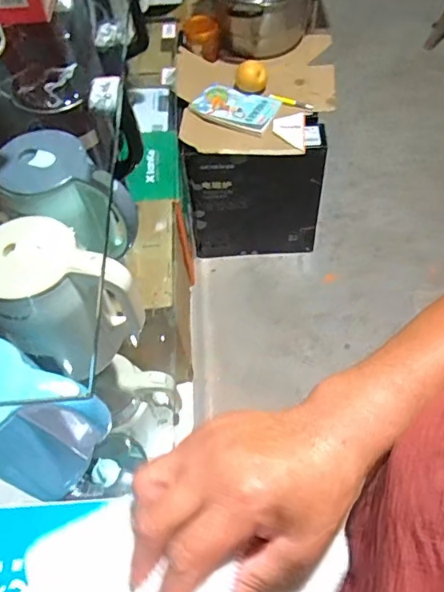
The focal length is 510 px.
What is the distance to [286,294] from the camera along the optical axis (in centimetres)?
151.4

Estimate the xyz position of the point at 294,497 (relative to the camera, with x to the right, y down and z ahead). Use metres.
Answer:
(0.036, 0.099, 0.256)

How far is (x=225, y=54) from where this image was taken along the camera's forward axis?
1.50 meters

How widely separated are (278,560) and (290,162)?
112.6 cm

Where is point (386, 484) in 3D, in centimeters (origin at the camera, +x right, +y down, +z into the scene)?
(8.9, 10.1, 27.7)

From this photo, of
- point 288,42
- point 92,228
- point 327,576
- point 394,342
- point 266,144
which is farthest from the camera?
point 288,42

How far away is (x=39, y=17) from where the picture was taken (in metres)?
0.68

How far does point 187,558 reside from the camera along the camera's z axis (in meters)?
0.25

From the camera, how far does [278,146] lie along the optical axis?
4.123ft

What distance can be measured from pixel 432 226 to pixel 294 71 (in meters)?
0.67

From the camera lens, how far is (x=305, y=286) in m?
1.52

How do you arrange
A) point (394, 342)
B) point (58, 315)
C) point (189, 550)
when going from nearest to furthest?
point (189, 550) → point (394, 342) → point (58, 315)

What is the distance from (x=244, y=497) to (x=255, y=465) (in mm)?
16

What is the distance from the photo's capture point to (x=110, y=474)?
35.91 inches

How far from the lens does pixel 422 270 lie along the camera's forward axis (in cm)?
148.6

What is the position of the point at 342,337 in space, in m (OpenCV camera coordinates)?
(0.355, 0.119, 1.485)

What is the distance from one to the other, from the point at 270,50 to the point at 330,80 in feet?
0.66

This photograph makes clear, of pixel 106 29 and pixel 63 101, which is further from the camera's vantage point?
pixel 63 101

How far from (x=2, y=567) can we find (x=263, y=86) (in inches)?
51.22

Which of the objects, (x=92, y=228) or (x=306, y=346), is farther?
(x=306, y=346)

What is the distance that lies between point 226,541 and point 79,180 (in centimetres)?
57.5

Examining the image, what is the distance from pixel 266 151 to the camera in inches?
49.46
